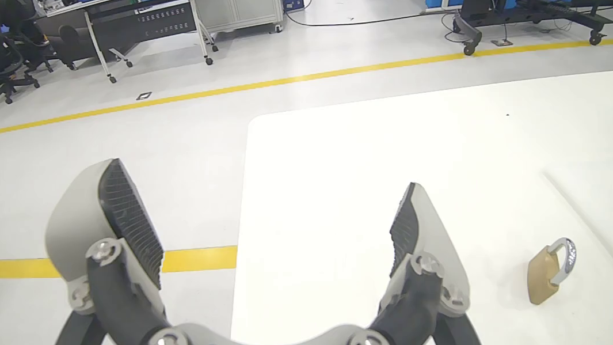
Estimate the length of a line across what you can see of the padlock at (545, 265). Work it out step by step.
Physical span ≈ 3.2 cm
Opposite edges: (535, 255), (561, 282)
Span in the image = √((561 - 535)² + (282 - 255)²) = 37 px
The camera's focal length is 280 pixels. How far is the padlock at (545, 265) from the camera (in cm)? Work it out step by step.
Distance = focal length × physical span / span in the image = 280 × 3.2 / 37 = 24.2 cm
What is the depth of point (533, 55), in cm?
185.9
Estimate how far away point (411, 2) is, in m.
3.224
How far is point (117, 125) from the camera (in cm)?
219.3
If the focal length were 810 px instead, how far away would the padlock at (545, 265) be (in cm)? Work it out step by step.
Distance = focal length × physical span / span in the image = 810 × 3.2 / 37 = 70.1 cm
